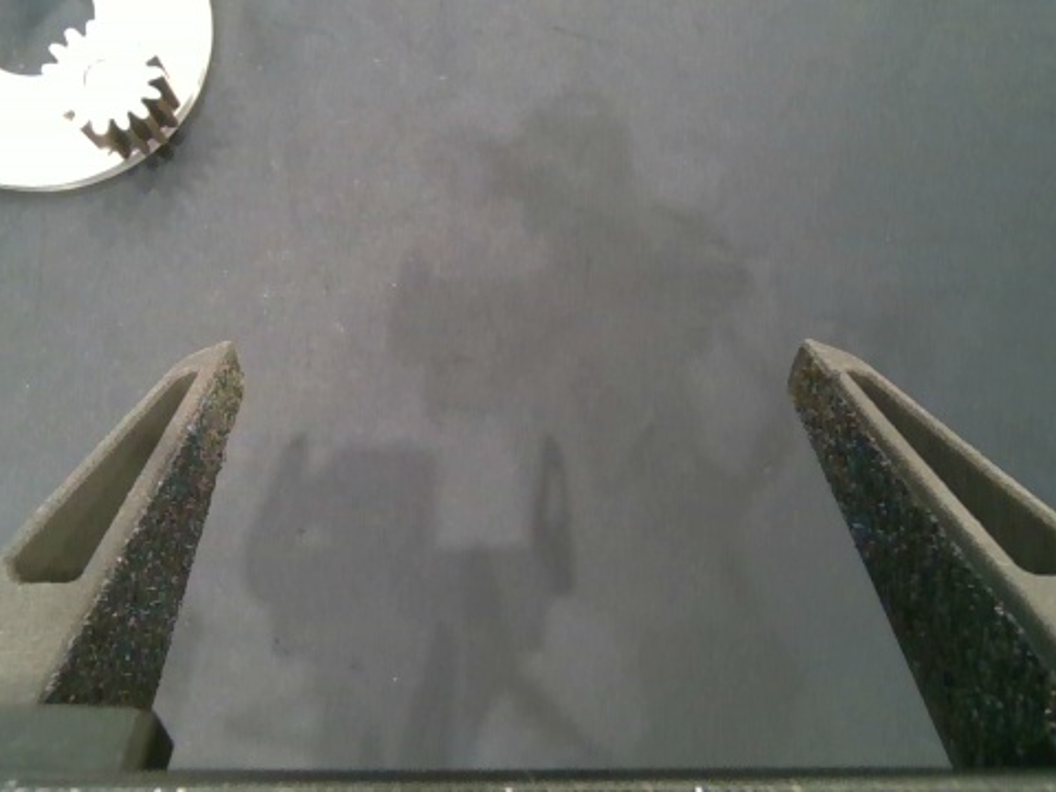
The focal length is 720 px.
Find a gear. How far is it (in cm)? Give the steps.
Location: (124, 106)
Opposite edges: (79, 126), (147, 51)
Apparent size = √((147 − 79)² + (126 − 51)²) = 101 px
True size ≈ 4.0 cm
Depth = focal length × true size ÷ apparent size = 720 × 4.0 ÷ 101 = 28.5 cm
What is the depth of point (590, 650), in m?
0.297
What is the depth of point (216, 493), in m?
0.287
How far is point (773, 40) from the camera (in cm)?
32.2
